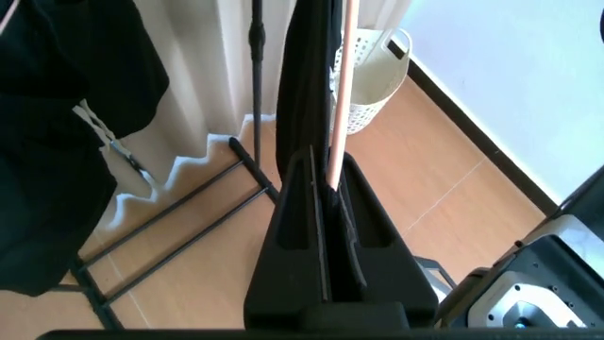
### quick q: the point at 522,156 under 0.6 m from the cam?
No

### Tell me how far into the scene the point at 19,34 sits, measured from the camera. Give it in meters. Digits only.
0.377

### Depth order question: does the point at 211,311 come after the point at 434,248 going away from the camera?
No

